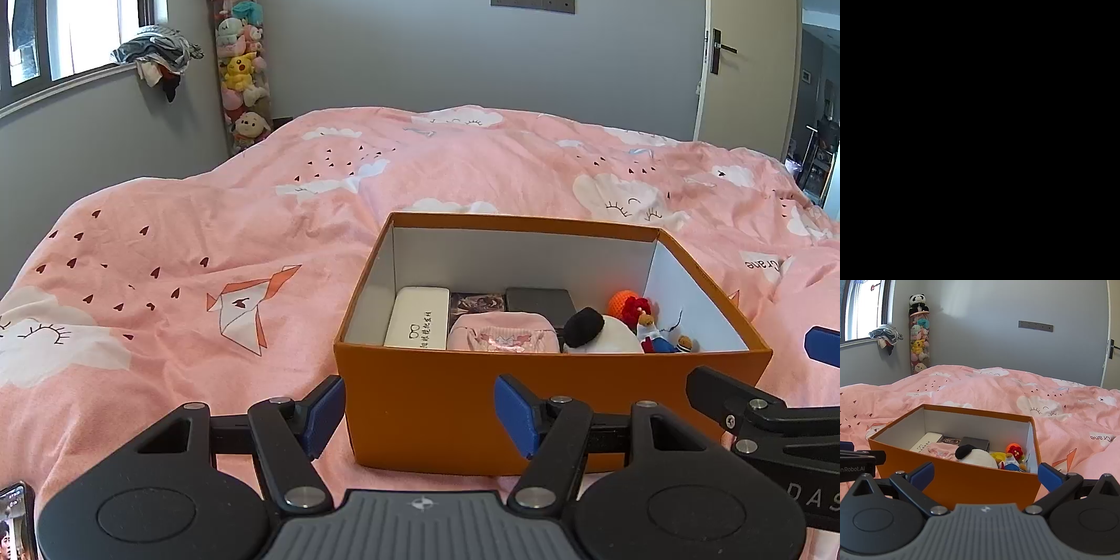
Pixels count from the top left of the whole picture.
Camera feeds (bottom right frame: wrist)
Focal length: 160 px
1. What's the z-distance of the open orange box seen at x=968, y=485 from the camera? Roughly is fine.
218 mm.
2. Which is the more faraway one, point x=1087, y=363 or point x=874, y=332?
Point x=1087, y=363.
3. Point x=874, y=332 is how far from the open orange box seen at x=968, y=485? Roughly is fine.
1894 mm.
